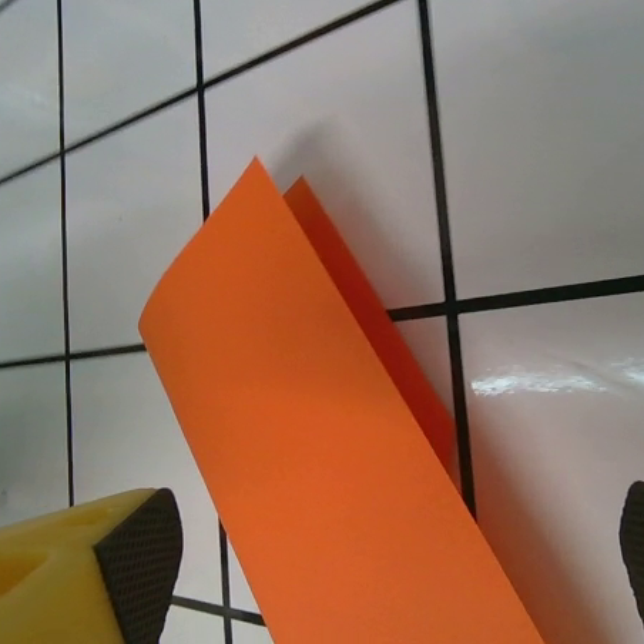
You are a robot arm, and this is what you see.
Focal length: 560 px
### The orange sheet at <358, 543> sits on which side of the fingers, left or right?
left

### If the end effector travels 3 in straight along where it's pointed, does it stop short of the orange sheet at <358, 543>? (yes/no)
no

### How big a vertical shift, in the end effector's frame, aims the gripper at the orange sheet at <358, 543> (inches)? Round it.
2 in down

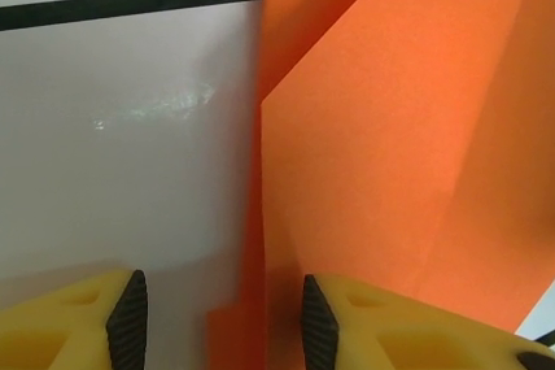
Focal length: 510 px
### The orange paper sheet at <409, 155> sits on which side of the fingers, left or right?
right

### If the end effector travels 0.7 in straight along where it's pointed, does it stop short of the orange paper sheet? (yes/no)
yes

